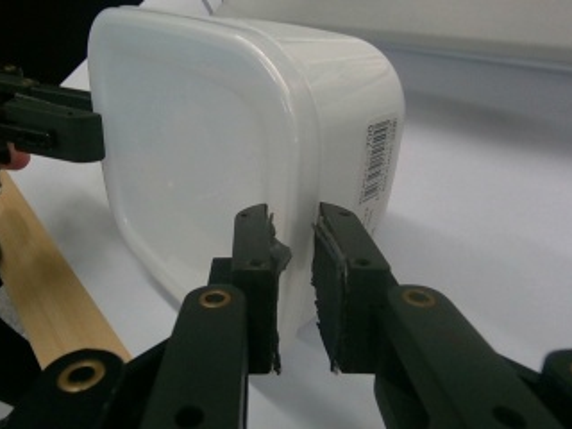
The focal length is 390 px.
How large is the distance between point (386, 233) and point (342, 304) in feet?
0.383

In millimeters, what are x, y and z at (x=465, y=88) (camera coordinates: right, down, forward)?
(94, -67, 212)

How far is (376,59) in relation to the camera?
0.139 m

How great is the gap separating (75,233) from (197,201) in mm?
175

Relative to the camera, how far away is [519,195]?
17.3 cm

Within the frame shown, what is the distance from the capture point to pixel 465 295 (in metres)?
0.161

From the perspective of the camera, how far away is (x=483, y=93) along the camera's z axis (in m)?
0.206

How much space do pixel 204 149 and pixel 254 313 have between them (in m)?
0.080

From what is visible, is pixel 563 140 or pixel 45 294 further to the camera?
pixel 45 294

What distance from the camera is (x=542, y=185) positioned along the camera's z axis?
172 mm

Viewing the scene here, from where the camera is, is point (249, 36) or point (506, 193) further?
point (506, 193)

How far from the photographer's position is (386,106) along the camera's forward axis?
13.5cm

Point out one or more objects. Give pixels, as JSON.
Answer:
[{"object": "barcode label", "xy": [379, 161]}]

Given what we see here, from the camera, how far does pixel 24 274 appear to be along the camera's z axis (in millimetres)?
310

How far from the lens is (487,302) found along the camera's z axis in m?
0.157

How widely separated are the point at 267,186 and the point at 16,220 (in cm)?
36.1

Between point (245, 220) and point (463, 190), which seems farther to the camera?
point (463, 190)

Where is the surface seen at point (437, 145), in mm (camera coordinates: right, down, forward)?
(76, -35, 201)
